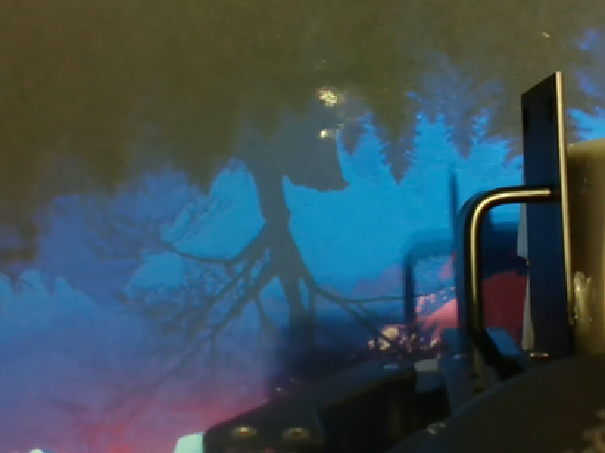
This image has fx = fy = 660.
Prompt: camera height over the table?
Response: about 36.7 cm

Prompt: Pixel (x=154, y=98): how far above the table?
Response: about 0.0 cm

